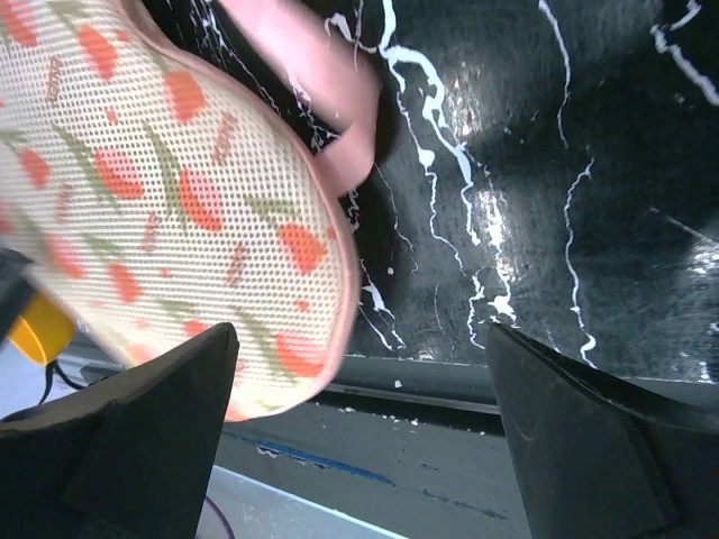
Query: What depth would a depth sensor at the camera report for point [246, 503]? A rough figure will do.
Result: About 49 cm.
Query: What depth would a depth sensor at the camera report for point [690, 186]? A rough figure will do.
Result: About 13 cm.
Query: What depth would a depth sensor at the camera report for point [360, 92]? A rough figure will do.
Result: About 17 cm.
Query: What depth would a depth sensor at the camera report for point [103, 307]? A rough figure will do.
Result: About 24 cm.
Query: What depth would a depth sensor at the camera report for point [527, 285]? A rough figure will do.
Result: About 18 cm.
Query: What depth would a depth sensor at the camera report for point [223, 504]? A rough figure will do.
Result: About 54 cm.
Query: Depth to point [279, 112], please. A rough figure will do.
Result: About 20 cm.
